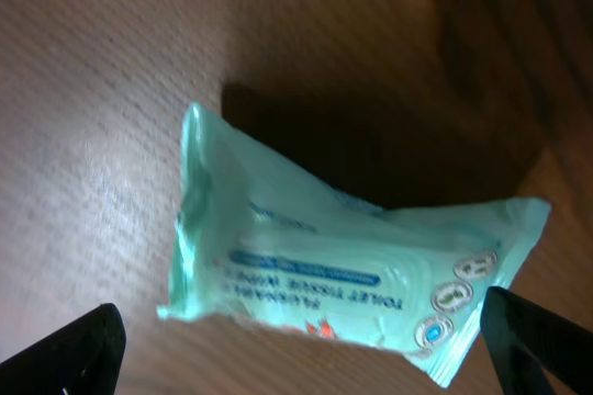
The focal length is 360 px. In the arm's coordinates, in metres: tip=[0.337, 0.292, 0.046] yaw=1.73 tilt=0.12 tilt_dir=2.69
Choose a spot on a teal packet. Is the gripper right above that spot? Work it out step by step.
Teal packet: pixel (313, 263)
Spot straight below the gripper: (288, 299)
Gap right in the picture ≈ 0.008 m
Gap up in the picture ≈ 0.011 m
Picture right, in the arm's axes = (cos(yaw), sin(yaw)) = (cos(1.73), sin(1.73)) = (-0.159, 0.987)
Picture up, in the arm's axes = (-sin(yaw), cos(yaw)) = (-0.987, -0.159)
Move = gap right × picture right + gap up × picture up = 0.008 × (-0.159, 0.987) + 0.011 × (-0.987, -0.159) = (-0.012, 0.006) m
Target = tip + move = (0.337, 0.292) + (-0.012, 0.006) = (0.325, 0.298) m
Distance to move = √((-0.012)² + 0.006²) = 0.013 m
Lined up (within 0.02 m)? 0.013 < 0.02, so yes
